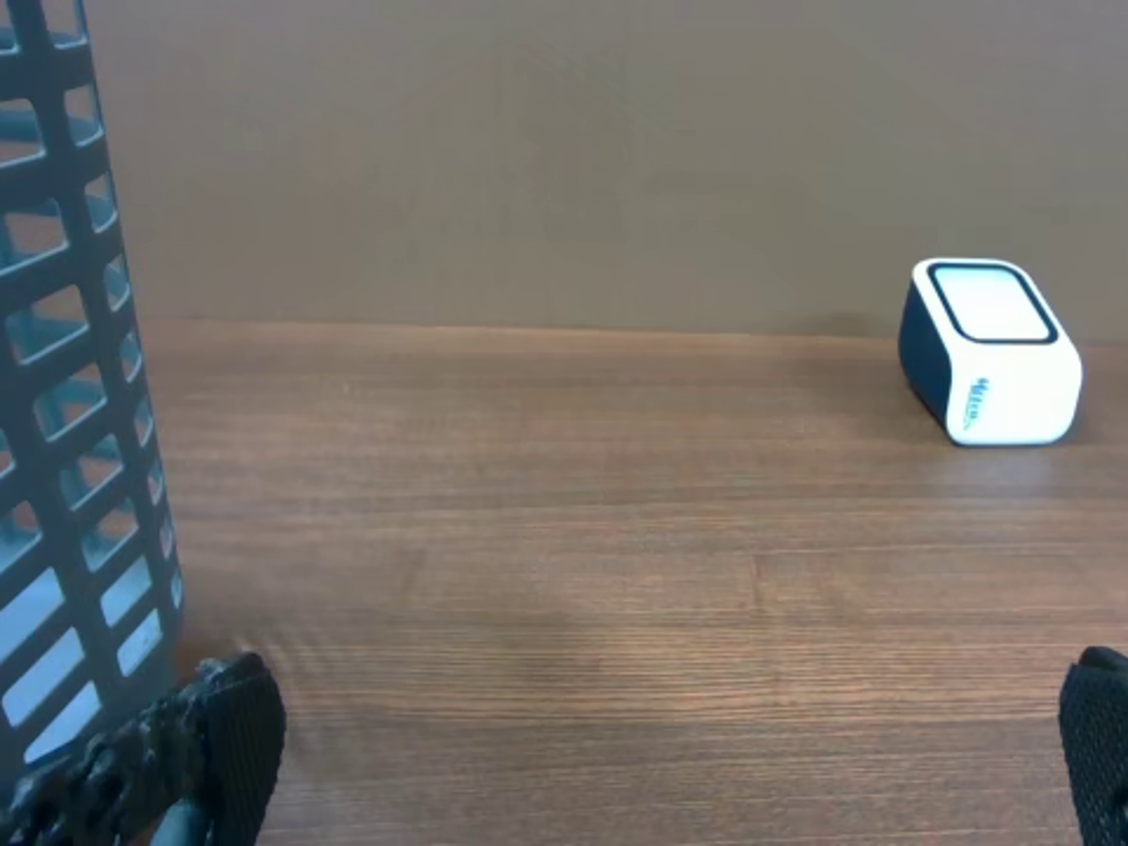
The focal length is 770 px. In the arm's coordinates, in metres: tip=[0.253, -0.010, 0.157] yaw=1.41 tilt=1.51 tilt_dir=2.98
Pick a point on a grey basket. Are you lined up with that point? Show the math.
Grey basket: pixel (50, 555)
Going straight down, the gripper lands: below the image
Gap right in the image: about -0.164 m
Gap up in the image: about 0.092 m
Image right, in the arm's axes = (cos(yaw), sin(yaw)) = (cos(1.41), sin(1.41)) = (0.160, 0.987)
Image up, in the arm's axes = (-sin(yaw), cos(yaw)) = (-0.987, 0.160)
Move = gap right * image right + gap up * image up = -0.164 * (0.160, 0.987) + 0.092 * (-0.987, 0.160) = (-0.117, -0.147) m
New position = tip + move = (0.253, -0.010) + (-0.117, -0.147) = (0.136, -0.157) m
Distance to move = sqrt((-0.117)^2 + (-0.147)^2) = 0.188 m
Lined up (within 0.02 m)? 0.188 >= 0.02, so no
